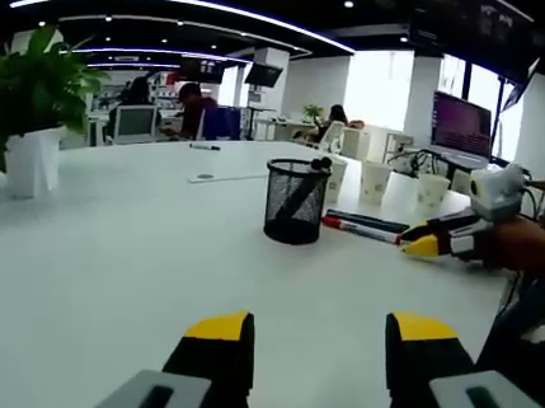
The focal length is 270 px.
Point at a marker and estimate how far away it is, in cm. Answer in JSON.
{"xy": [334, 223], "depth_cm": 42.1}
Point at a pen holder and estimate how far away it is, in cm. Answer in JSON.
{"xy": [297, 182], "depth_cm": 32.8}
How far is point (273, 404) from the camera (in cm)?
13.4
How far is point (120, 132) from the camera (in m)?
2.049
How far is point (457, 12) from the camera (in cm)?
75.1
